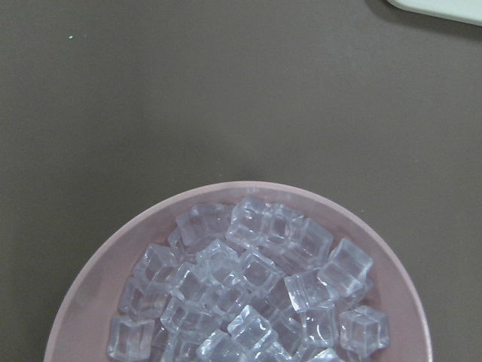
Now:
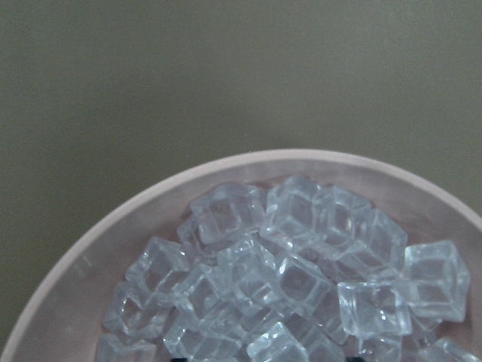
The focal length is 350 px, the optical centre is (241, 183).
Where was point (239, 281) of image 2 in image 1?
[213, 272]
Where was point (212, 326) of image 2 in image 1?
[196, 306]
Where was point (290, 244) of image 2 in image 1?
[248, 245]
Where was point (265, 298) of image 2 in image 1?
[232, 282]
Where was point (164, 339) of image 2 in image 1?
[161, 318]
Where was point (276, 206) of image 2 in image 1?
[235, 218]
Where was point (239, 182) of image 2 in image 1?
[210, 202]
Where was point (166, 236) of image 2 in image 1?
[159, 242]
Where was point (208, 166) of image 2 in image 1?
[185, 194]
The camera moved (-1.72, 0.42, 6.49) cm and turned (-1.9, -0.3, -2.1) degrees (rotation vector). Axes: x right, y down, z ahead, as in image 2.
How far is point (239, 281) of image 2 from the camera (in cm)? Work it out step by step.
In image 1: (213, 272)
Lens distortion: small
With the camera's turn undone = (213, 272) rotated by (1.9, 0.3, 2.1) degrees = (212, 259)
Shift in x = 212 − 239 = -27 px
Pixels from centre = 212 − 241 = -29 px
Depth = (focal length × move right − pixels from centre × move ahead) ÷ shift = (350 × (-1.72) − (-29) × 6.49) ÷ (-27) = (-602 − (-188.21)) ÷ (-27) = -413.79 ÷ (-27) = 15.3 cm
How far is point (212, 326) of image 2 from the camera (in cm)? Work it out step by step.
In image 1: (196, 306)
Lens distortion: small
With the camera's turn undone = (196, 306) rotated by (1.9, 0.3, 2.1) degrees = (194, 291)
Shift in y = 291 − 326 = -35 px
Pixels from centre = 291 − 183 = 108 px
Depth = (focal length × move down − pixels from centre × move ahead) ÷ shift = (350 × 0.42 − 108 × 6.49) ÷ (-35) = (147 − 700.92) ÷ (-35) = -553.92 ÷ (-35) = 15.8 cm
